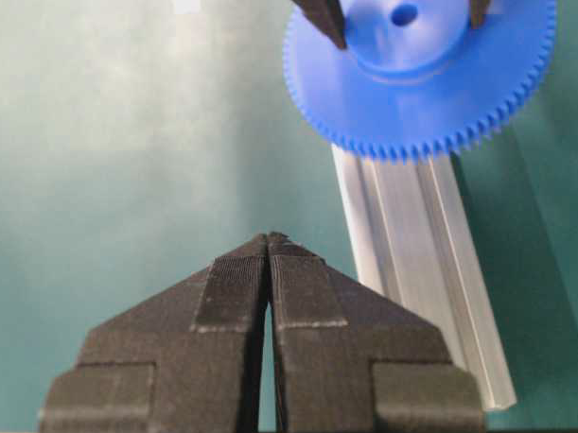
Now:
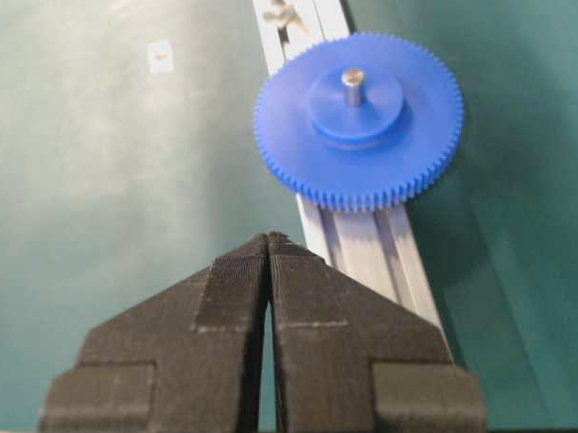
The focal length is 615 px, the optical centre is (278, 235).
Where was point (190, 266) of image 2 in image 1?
[217, 231]
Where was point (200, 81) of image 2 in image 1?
[228, 22]
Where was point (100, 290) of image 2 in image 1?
[122, 255]
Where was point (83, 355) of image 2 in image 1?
on the gripper
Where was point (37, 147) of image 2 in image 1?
[54, 94]
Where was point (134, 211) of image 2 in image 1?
[158, 168]
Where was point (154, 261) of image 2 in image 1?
[179, 224]
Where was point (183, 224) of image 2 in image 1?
[209, 184]
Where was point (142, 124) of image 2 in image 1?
[165, 70]
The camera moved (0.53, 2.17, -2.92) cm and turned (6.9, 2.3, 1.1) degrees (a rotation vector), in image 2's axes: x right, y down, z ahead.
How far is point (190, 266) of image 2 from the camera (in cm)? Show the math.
Same point in image 1: (217, 231)
Lens distortion: small
With the camera's turn undone = (217, 231) rotated by (-6.9, -2.3, -1.1) degrees = (192, 307)
Parallax in y = 307 - 266 = 41 px
Pixels from centre = 307 - 235 = 72 px
Depth = (focal length * move down - pixels from centre * move ahead) / parallax = (615 * 2.17 - 72 * (-2.92)) / 41 = (1334.55 - (-210.24)) / 41 = 1544.79 / 41 = 37.7 cm
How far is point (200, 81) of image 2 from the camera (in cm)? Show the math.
Same point in image 1: (228, 22)
Lens distortion: small
With the camera's turn undone = (228, 22) rotated by (-6.9, -2.3, -1.1) degrees = (202, 102)
Parallax in y = 102 - 81 = 21 px
Pixels from centre = 102 - 235 = -133 px
Depth = (focal length * move down - pixels from centre * move ahead) / parallax = (615 * 2.17 - (-133) * (-2.92)) / 21 = (1334.55 - 388.36) / 21 = 946.19 / 21 = 45.1 cm
